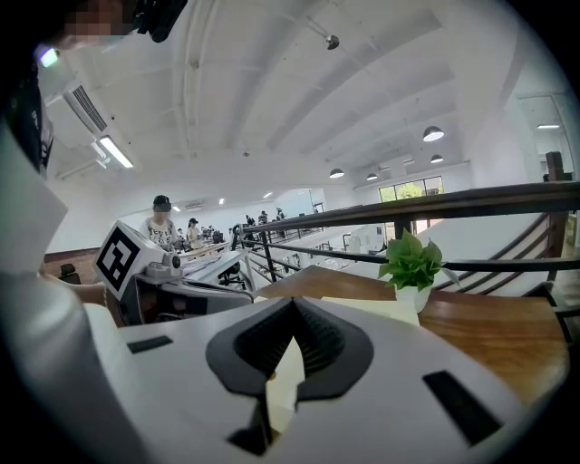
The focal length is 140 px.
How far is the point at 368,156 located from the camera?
4656 mm

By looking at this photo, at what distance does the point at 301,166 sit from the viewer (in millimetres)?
4623

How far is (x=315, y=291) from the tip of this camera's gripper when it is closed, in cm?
45.8

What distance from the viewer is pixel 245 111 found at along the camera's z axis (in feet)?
7.777

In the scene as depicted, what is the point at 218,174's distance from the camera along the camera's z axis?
3.734m

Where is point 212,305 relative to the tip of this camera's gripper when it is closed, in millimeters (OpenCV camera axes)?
(-76, 25, 15)

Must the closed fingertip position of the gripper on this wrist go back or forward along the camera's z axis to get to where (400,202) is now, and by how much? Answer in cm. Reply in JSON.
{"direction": "forward", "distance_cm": 28.2}

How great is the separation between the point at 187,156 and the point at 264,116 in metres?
2.397

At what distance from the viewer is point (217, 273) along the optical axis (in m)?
1.068

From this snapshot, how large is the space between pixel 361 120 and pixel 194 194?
5.258m

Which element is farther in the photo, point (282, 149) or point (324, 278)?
point (282, 149)

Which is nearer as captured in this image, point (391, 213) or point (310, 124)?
point (391, 213)

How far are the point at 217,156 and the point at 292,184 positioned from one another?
260.1 cm

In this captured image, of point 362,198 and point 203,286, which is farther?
point 362,198

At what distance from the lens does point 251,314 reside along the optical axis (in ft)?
0.240

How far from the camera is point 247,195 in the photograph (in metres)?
4.481

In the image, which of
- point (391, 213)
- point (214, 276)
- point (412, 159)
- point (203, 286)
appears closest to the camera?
point (203, 286)

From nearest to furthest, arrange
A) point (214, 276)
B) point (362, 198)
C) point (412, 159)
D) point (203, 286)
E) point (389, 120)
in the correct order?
point (203, 286), point (214, 276), point (389, 120), point (412, 159), point (362, 198)

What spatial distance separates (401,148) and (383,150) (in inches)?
27.13

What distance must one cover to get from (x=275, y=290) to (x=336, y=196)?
5390 mm

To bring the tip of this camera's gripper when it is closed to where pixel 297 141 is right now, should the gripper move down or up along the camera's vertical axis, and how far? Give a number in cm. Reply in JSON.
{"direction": "up", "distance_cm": 283.6}

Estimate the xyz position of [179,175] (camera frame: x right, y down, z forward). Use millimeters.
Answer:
(-3320, -1671, 3226)

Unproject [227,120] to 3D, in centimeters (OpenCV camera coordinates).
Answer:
(-151.9, -258.7, 251.0)

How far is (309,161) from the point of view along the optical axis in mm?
4695

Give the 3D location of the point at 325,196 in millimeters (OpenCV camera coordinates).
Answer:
(1307, -1385, 5160)

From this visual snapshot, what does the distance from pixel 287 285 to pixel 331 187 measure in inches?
208.91

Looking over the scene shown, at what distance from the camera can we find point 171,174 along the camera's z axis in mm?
3098
